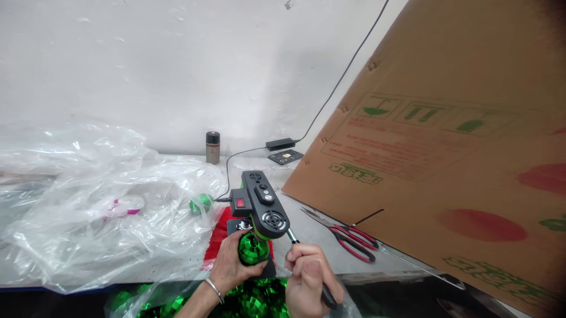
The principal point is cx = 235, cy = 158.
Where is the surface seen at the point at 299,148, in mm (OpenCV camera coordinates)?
(290, -61, 629)

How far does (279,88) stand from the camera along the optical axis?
590 millimetres

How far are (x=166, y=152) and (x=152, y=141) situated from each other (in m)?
0.100

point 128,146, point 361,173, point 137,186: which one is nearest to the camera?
point 361,173

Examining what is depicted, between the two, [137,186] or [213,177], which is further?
[137,186]

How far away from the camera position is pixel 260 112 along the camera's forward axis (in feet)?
2.169

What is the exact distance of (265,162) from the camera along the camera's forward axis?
20.50 inches

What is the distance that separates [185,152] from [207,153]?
0.236 metres

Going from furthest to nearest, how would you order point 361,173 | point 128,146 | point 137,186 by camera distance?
point 128,146
point 137,186
point 361,173

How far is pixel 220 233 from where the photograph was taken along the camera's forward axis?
1.232 feet

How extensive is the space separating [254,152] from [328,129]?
29.3 centimetres

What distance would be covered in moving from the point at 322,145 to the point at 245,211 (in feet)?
0.994

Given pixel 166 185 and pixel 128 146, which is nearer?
pixel 166 185

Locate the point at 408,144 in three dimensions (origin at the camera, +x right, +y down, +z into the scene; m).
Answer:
(0.346, -0.037, 0.276)

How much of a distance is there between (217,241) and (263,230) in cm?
23.1

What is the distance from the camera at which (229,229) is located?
0.380 m

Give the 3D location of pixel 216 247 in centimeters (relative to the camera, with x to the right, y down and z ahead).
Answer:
(-4.8, 29.3, 34.3)

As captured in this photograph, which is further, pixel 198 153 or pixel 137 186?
pixel 198 153

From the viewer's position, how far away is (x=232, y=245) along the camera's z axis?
298 mm

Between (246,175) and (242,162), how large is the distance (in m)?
0.213

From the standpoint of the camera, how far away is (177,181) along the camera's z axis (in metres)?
0.342

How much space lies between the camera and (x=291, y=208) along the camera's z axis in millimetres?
480

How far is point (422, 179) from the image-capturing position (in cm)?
29.2
